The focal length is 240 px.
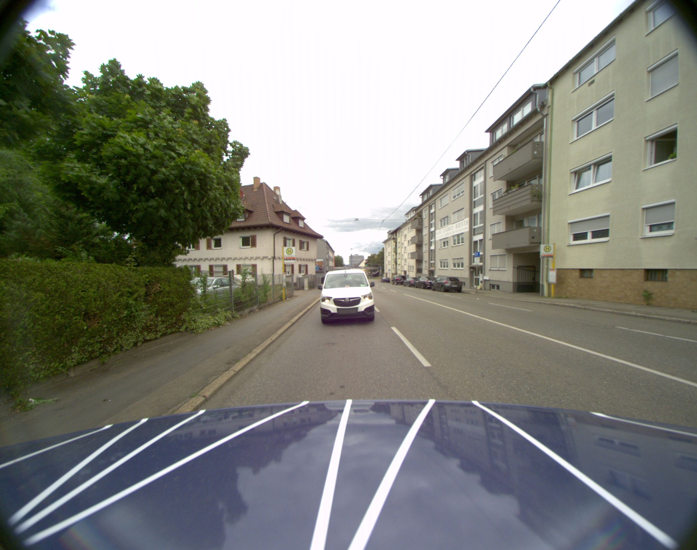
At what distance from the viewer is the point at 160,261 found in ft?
18.4

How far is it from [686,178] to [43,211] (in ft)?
66.7

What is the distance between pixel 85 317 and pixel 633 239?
18.3m

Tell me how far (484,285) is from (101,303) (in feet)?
82.6

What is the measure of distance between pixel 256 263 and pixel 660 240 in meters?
26.4

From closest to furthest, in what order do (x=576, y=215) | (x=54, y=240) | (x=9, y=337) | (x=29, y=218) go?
1. (x=9, y=337)
2. (x=54, y=240)
3. (x=29, y=218)
4. (x=576, y=215)

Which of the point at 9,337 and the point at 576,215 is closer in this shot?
the point at 9,337

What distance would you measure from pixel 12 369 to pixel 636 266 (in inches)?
727

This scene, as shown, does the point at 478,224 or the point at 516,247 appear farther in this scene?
the point at 478,224

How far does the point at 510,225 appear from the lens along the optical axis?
19.7 meters

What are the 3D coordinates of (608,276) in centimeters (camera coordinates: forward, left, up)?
(1205, -1273, 5)

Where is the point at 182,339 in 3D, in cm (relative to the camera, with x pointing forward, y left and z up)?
(592, 404, -148)

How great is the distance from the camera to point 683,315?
349 inches

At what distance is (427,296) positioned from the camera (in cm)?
1846

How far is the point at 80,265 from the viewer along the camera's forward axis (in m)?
4.36

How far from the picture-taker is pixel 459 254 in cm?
2796

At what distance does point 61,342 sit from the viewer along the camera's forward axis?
3.26 meters

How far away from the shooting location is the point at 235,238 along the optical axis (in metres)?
25.1

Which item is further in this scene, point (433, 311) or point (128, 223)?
point (433, 311)

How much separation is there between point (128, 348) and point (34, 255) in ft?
12.2

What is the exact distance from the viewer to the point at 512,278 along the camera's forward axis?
1906 cm

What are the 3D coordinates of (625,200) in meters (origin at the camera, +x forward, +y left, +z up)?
(11.22, -12.65, 3.56)

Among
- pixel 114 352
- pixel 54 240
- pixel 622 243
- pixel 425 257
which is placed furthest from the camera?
pixel 425 257
